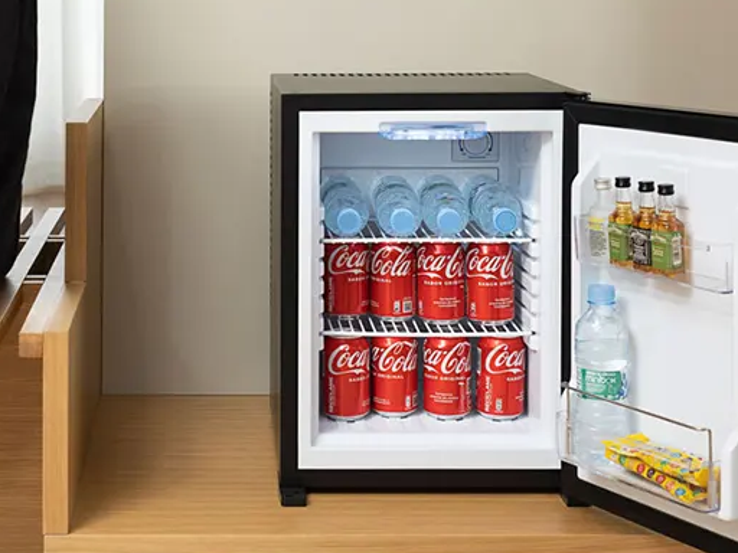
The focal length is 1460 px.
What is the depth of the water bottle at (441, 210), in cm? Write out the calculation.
Edge pixels: (443, 176), (443, 238)
Real size ~ 9.2 cm
Apparent size = 238 - 176 = 62 px
Distance = focal length * real size / apparent size = 1460 * 9.2 / 62 = 216.6 cm
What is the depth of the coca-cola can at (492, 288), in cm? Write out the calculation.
Edge pixels: (489, 242), (491, 324)
Real size ~ 12.0 cm
Apparent size = sqrt((491 - 489)**2 + (324 - 242)**2) = 82 px
Distance = focal length * real size / apparent size = 1460 * 12.0 / 82 = 213.7 cm
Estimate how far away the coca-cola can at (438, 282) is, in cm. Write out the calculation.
Edge pixels: (440, 241), (439, 323)
Real size ~ 12.0 cm
Apparent size = sqrt((440 - 439)**2 + (323 - 241)**2) = 82 px
Distance = focal length * real size / apparent size = 1460 * 12.0 / 82 = 213.7 cm
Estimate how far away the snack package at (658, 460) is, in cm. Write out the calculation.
Edge pixels: (607, 440), (709, 478)
Real size ~ 13.6 cm
Apparent size = sqrt((709 - 607)**2 + (478 - 440)**2) = 109 px
Distance = focal length * real size / apparent size = 1460 * 13.6 / 109 = 182.2 cm
